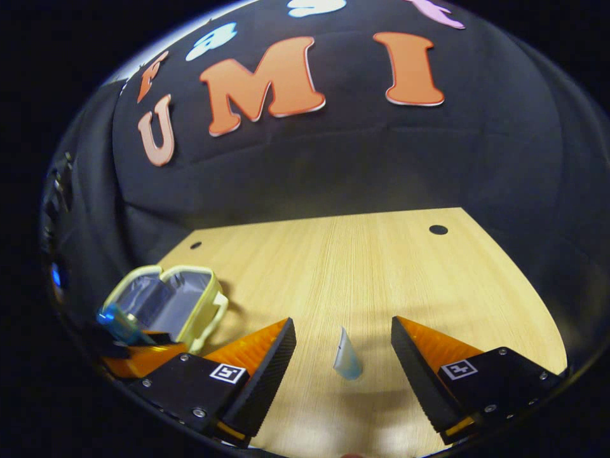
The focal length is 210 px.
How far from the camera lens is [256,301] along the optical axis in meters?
0.39

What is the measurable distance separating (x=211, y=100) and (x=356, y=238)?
648mm

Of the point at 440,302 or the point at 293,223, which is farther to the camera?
the point at 293,223

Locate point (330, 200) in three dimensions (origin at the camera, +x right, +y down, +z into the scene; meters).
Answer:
(0.079, -0.101, 0.631)

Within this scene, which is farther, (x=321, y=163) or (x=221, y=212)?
(x=221, y=212)

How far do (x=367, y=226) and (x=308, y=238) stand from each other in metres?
0.17

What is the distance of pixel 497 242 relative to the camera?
0.50m

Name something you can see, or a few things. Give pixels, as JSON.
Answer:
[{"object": "small blue tube", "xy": [347, 356]}]

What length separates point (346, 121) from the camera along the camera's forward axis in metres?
0.46

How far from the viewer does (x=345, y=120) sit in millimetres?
459

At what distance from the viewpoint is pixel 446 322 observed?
0.23 meters

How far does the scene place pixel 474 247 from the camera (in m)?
0.35

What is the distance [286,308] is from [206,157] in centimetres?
58.9

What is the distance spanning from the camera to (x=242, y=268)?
511 mm

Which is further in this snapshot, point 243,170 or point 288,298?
point 243,170

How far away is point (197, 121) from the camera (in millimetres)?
513

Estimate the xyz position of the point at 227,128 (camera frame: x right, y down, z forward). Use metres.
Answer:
(-0.248, -0.344, 0.522)

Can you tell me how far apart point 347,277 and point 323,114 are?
461 millimetres
